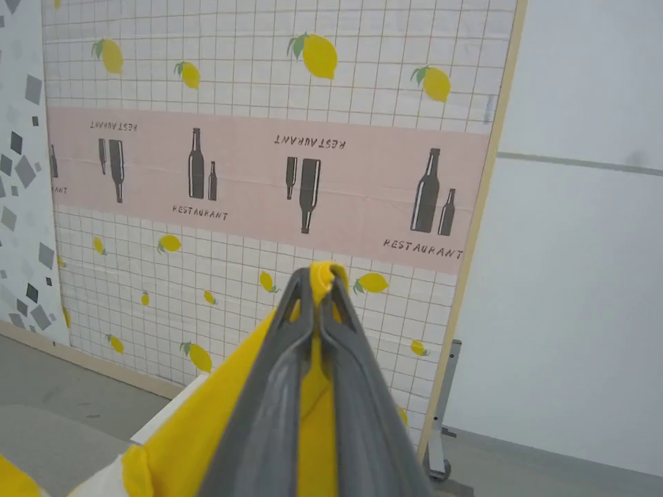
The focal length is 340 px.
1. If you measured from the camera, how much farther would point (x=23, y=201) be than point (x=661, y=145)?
Point (x=23, y=201) is 25.9 centimeters farther back.
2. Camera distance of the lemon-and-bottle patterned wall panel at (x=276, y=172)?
Approximately 82.5 centimeters.
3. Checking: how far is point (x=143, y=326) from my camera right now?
104.0 centimeters.
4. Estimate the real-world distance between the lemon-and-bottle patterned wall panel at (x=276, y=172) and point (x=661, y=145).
approx 87.2 centimeters
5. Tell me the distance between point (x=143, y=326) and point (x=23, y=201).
Looks like 59.9 centimeters.
